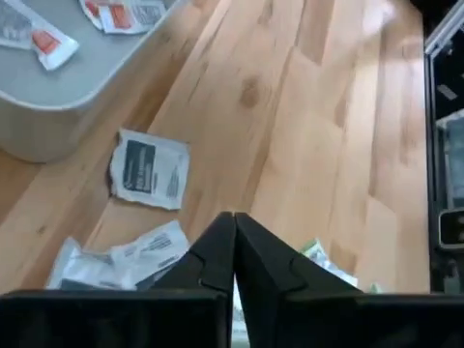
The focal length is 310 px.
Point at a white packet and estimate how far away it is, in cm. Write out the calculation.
Location: (150, 160)
Opposite edges: (111, 161), (186, 178)
Size in pixels = √((186 − 111)² + (178 − 161)²) = 77 px
Real size ≈ 5.3 cm
Depth = focal length × real size ÷ size in pixels = 310 × 5.3 ÷ 77 = 21.3 cm
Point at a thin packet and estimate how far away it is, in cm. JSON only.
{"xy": [130, 17], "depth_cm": 24.3}
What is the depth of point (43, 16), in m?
0.215
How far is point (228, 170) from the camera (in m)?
0.248
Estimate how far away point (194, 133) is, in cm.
24.4
